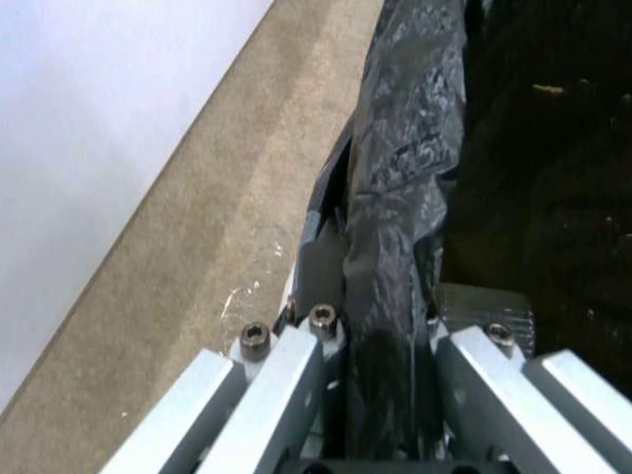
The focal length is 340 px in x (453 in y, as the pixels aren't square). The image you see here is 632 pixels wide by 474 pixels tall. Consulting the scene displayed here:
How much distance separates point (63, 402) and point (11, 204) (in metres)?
0.198

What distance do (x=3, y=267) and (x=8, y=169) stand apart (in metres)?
0.081

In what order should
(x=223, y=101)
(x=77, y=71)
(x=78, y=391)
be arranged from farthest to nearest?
1. (x=223, y=101)
2. (x=78, y=391)
3. (x=77, y=71)

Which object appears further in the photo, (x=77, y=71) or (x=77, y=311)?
(x=77, y=311)

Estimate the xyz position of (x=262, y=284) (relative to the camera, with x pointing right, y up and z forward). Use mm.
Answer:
(-84, -56, 544)

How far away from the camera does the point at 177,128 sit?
605mm

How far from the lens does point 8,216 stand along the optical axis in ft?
1.127

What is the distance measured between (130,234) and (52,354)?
16.0 centimetres

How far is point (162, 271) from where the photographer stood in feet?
1.719

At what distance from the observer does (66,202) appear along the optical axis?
410 mm

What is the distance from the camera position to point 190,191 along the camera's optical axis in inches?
23.48

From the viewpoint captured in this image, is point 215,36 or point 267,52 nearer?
point 215,36

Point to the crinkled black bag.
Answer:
[397, 168]

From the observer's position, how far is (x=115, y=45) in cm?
41.7

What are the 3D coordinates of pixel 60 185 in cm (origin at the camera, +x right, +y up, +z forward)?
(-29.5, 4.5, 39.5)

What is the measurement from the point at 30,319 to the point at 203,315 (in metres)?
0.200

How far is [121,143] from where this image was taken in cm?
47.7

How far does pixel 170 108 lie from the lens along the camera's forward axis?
568mm
